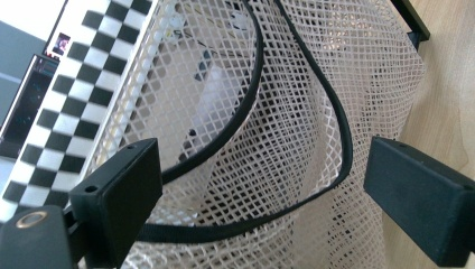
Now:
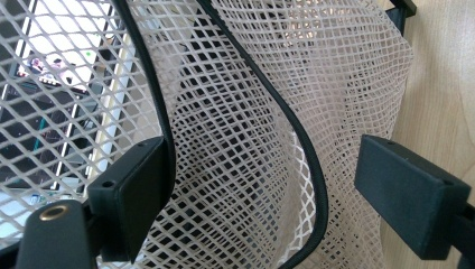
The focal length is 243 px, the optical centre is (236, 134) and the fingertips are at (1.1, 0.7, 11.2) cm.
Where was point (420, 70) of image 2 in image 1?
[428, 86]
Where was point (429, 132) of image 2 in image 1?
[429, 138]
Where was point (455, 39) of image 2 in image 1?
[459, 64]
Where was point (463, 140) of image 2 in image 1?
[457, 146]
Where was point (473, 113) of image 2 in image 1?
[467, 125]
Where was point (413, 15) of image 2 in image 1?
[427, 40]
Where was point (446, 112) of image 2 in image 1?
[445, 123]
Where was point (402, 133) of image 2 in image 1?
[406, 138]
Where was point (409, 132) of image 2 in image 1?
[412, 137]
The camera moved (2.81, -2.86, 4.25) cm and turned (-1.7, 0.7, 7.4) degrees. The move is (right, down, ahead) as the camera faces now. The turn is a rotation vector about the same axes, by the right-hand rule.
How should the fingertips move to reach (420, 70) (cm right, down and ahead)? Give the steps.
In image 1: (428, 86)
Lens distortion: small
Corrected for the turn = (428, 86) rotated by (1.7, -0.7, -7.4) degrees = (417, 55)
Disparity in y = 55 - 70 = -15 px
Pixels from centre = 55 - 134 = -79 px
Depth = (focal length × move down - pixels from centre × move ahead) / disparity = (243 × (-2.86) - (-79) × 4.25) / (-15) = (-694.98 - (-335.75)) / (-15) = -359.23 / (-15) = 23.9 cm
Right of the camera ≈ 18.3 cm
Down from the camera ≈ -6.4 cm
From the fingertips = (right, down, depth) - fingertips = (18.3, -6.4, 23.9) - (1.1, 0.7, 11.2) = (17.2, -7.1, 12.7) cm
Between the fingers? no
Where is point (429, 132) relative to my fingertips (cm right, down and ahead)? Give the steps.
In image 1: (429, 138)
Lens distortion: small
Corrected for the turn = (429, 138) rotated by (1.7, -0.7, -7.4) degrees = (423, 106)
Disparity in y = 106 - 132 = -26 px
Pixels from centre = 106 - 134 = -28 px
Depth = (focal length × move down - pixels from centre × move ahead) / disparity = (243 × (-2.86) - (-28) × 4.25) / (-26) = (-694.98 - (-119)) / (-26) = -575.98 / (-26) = 22.2 cm
Right of the camera ≈ 17.8 cm
Down from the camera ≈ -0.1 cm
From the fingertips = (right, down, depth) - fingertips = (17.8, -0.1, 22.2) - (1.1, 0.7, 11.2) = (16.7, -0.8, 11.0) cm
Between the fingers? no
